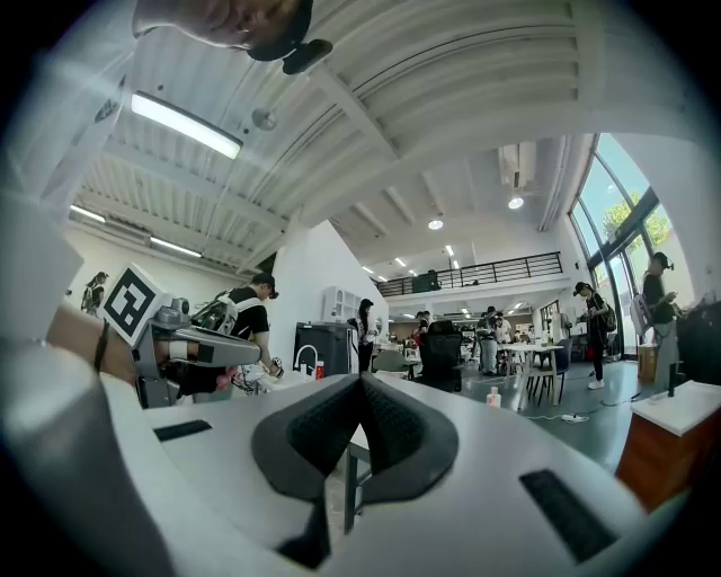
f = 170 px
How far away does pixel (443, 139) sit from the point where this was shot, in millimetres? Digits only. 1006
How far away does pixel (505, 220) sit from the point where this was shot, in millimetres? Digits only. 4998
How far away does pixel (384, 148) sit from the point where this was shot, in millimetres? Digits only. 1156
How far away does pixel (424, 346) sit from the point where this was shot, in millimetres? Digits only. 2036
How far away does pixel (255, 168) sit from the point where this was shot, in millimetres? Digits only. 1453
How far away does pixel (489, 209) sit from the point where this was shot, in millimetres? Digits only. 5243
